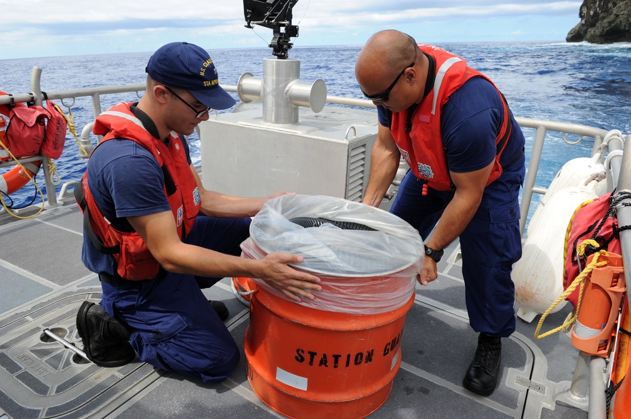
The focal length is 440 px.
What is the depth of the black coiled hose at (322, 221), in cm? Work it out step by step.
Edges: (291, 221), (366, 225)
Real span ~ 33.3 cm
Apparent span = sqrt((366 - 291)**2 + (225 - 221)**2) = 75 px
Depth = focal length * real span / apparent span = 440 * 33.3 / 75 = 195.4 cm
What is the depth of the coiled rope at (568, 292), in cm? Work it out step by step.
Edges: (592, 239), (540, 338)
Real span ~ 35.7 cm
Apparent span = sqrt((592 - 540)**2 + (338 - 239)**2) = 112 px
Depth = focal length * real span / apparent span = 440 * 35.7 / 112 = 140.3 cm
